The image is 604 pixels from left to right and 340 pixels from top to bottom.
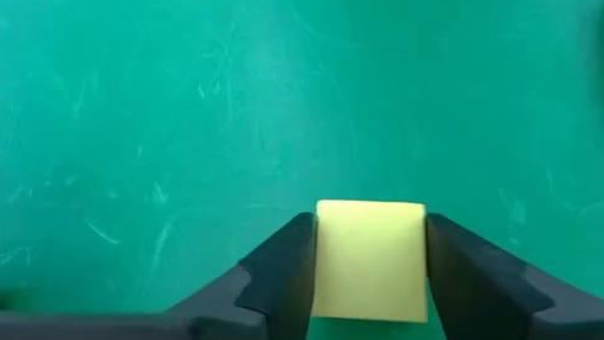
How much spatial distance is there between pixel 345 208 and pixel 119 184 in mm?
94

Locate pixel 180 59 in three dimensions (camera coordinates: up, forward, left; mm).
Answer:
(48, 178, 53)

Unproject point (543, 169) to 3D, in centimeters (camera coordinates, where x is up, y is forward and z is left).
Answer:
(0.0, 14.4, -9.1)

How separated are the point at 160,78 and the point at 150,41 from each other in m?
0.021

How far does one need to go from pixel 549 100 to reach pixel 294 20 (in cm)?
11.3

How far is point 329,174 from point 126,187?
0.256 feet

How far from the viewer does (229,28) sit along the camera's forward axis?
0.182m

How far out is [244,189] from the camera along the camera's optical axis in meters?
0.154

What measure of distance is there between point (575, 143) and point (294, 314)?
132 millimetres

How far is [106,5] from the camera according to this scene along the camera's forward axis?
19.4cm

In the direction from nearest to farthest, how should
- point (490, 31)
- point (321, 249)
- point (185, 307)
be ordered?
point (185, 307)
point (321, 249)
point (490, 31)

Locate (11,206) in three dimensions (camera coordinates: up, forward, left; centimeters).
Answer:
(-1.4, 16.1, 11.1)

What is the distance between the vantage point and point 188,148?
16.2 cm

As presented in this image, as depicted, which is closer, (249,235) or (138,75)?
(249,235)

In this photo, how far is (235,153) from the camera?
16.0 centimetres

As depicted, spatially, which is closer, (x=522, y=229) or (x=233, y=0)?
(x=522, y=229)

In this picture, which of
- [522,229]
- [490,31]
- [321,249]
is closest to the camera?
[321,249]

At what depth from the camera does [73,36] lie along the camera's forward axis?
18.9 centimetres

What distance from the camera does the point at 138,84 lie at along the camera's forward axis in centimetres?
17.5

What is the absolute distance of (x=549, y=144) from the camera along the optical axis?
147 millimetres

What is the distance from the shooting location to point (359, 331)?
5.15 inches

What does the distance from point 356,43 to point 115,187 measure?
4.50 inches

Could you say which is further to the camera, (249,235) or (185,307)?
(249,235)
